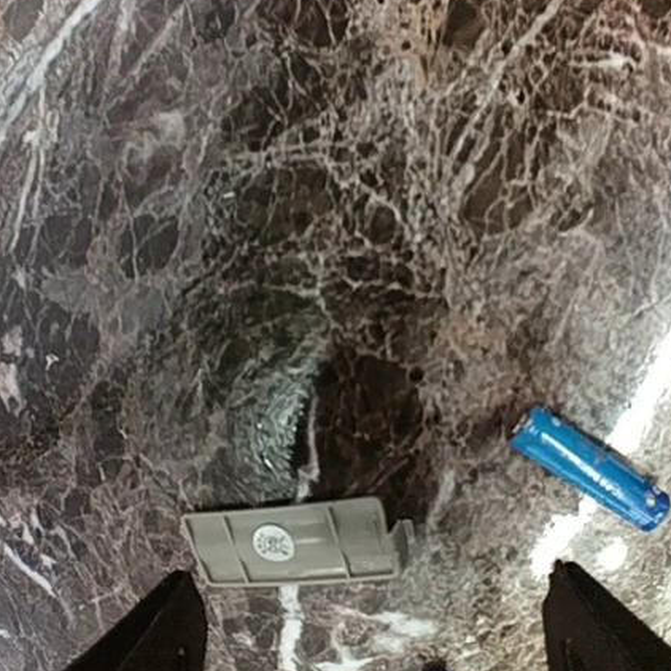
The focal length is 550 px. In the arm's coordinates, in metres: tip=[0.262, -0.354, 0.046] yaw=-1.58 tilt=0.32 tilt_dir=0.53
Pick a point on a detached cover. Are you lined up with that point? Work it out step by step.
Detached cover: at (290, 543)
Spot straight below the gripper: (396, 520)
Offset right in the image ≈ -0.027 m
Offset up in the image ≈ -0.010 m
Image right, in the arm's axes = (cos(yaw), sin(yaw)) = (cos(-1.58), sin(-1.58)) = (-0.009, -1.000)
Image up, in the arm's axes = (-sin(yaw), cos(yaw)) = (1.000, -0.009)
Move = offset right × image right + offset up × image up = -0.027 × (-0.009, -1.000) + (-0.010) × (1.000, -0.009) = (-0.010, 0.027) m
New position = tip + move = (0.262, -0.354) + (-0.010, 0.027) = (0.252, -0.327) m
Distance to move = √((-0.010)² + 0.027²) = 0.029 m
Lined up (within 0.02 m)? 0.029 ≥ 0.02, so no
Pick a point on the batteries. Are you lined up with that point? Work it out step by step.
Batteries: at (592, 468)
Spot straight below the gripper: (396, 520)
Offset right in the image ≈ 0.043 m
Offset up in the image ≈ 0.017 m
Image right, in the arm's axes = (cos(yaw), sin(yaw)) = (cos(-1.58), sin(-1.58)) = (-0.009, -1.000)
Image up, in the arm's axes = (-sin(yaw), cos(yaw)) = (1.000, -0.009)
Move = offset right × image right + offset up × image up = 0.043 × (-0.009, -1.000) + 0.017 × (1.000, -0.009) = (0.017, -0.043) m
New position = tip + move = (0.262, -0.354) + (0.017, -0.043) = (0.279, -0.397) m
Distance to move = √(0.017² + (-0.043)²) = 0.046 m
Lined up (within 0.02 m)? 0.046 ≥ 0.02, so no
